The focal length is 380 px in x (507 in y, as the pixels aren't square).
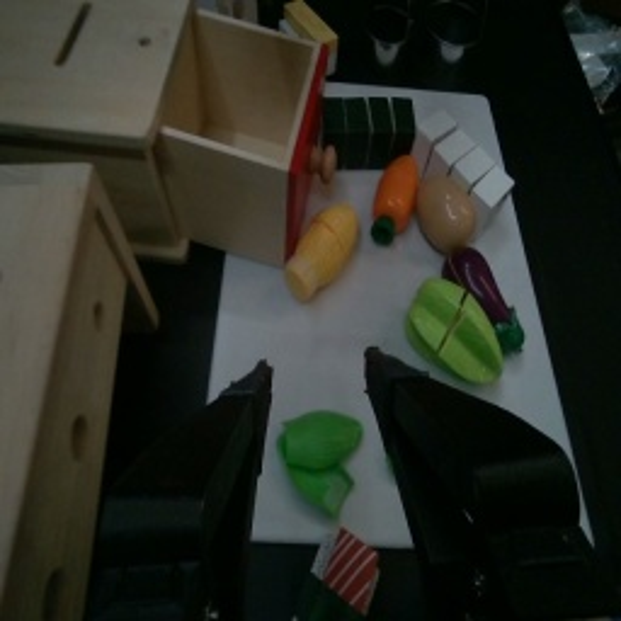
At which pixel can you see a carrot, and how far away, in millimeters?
(396, 197), 335 millimeters

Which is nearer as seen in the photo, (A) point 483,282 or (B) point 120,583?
(B) point 120,583

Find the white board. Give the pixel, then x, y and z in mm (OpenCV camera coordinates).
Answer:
[508,246], at (182, -47, 351)

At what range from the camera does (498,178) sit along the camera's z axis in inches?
13.03

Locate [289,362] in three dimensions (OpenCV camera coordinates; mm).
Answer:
(-17, 29, 299)

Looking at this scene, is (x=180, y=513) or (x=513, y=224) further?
(x=513, y=224)

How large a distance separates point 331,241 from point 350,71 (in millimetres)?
198

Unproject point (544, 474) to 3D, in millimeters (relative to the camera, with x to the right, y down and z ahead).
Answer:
(44, 23, 72)

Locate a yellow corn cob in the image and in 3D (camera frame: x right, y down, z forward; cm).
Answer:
(323, 246), at (1.0, -4.1, 30.7)

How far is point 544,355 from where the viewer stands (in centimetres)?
31.6

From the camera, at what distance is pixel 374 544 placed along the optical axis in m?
0.256

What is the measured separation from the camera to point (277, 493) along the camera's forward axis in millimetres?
264

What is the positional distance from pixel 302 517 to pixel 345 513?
0.030 metres

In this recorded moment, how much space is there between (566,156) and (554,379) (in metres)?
0.199

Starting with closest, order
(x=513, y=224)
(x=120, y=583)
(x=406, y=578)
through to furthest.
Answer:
1. (x=120, y=583)
2. (x=406, y=578)
3. (x=513, y=224)

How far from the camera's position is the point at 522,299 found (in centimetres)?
33.2

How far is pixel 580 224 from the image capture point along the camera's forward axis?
368 mm

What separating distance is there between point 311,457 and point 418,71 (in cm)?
35.2

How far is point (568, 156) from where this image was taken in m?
0.398

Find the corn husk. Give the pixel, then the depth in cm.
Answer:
(321,442), 25.6 cm

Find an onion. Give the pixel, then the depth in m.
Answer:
[447, 217], 0.322 m

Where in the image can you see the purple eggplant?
(488, 285)

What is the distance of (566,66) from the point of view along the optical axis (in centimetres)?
44.7
